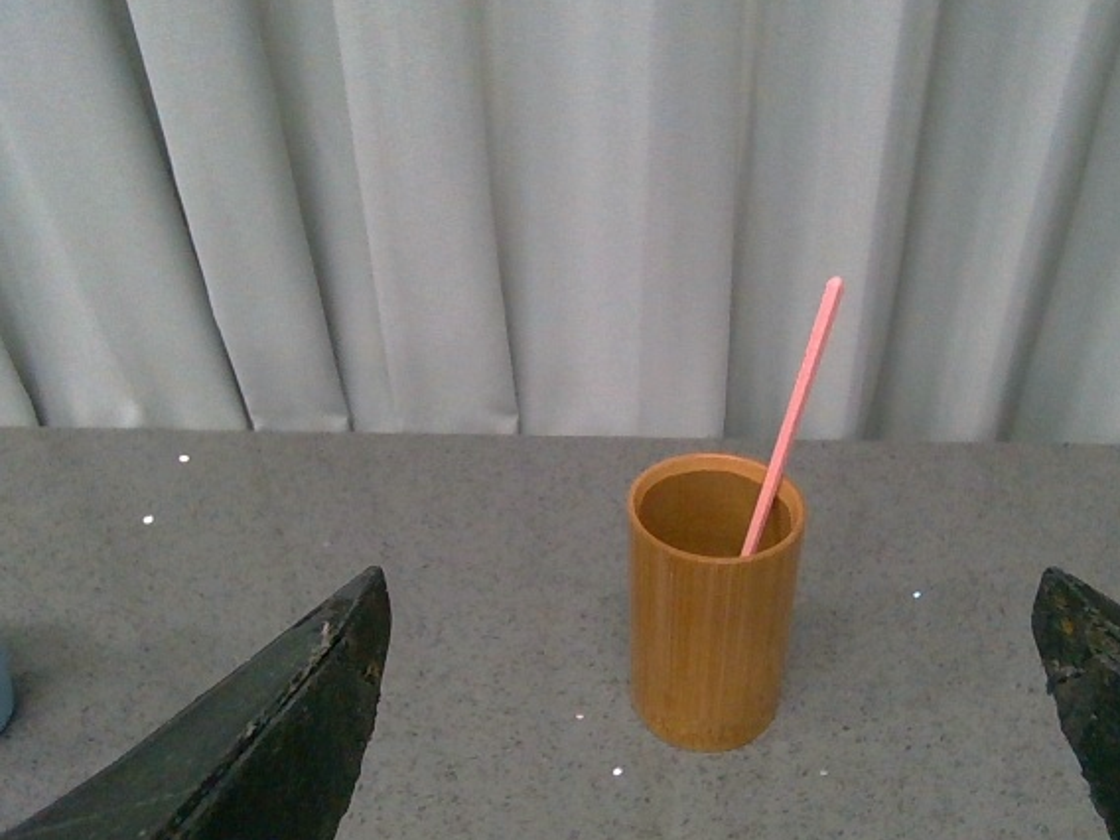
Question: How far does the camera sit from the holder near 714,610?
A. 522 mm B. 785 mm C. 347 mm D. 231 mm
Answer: C. 347 mm

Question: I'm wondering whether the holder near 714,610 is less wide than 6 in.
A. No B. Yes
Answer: B. Yes

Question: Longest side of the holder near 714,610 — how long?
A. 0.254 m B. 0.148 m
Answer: B. 0.148 m

